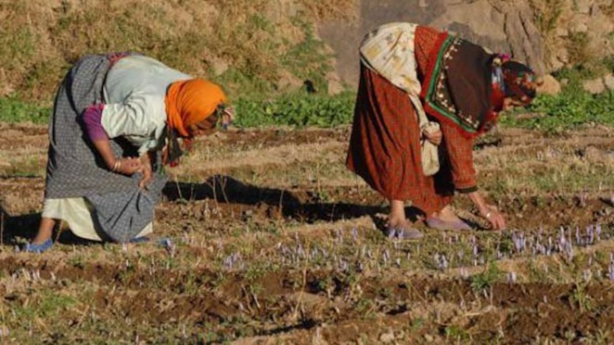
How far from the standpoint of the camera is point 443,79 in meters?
7.54

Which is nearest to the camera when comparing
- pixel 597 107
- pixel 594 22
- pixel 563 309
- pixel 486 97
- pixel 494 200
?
pixel 563 309

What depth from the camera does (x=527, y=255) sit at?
22.8 feet

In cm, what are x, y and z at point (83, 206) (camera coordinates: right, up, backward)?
(-123, -19, -745)

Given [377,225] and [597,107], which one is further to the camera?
[597,107]

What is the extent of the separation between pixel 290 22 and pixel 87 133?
12.5 meters

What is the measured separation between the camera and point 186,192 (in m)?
10.2

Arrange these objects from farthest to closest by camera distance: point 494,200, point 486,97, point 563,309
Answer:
point 494,200, point 486,97, point 563,309

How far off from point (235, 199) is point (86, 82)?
3.02 meters

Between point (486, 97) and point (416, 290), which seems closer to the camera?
point (416, 290)

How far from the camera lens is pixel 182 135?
683 cm

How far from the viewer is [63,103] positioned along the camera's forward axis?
7121mm

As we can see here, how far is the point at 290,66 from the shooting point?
62.0 feet

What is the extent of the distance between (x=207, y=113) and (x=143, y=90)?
0.36 m

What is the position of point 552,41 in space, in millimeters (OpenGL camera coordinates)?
(3661, 1960, -20281)

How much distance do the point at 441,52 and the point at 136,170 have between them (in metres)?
1.82

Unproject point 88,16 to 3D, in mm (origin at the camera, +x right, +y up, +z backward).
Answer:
(-2854, 2039, -17750)

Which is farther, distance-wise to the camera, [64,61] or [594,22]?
[594,22]

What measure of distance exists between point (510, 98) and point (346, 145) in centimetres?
552

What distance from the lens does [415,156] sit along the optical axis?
7758mm

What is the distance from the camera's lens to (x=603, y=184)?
9.77m

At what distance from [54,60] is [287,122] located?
12.1 ft

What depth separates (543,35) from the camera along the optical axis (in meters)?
20.1
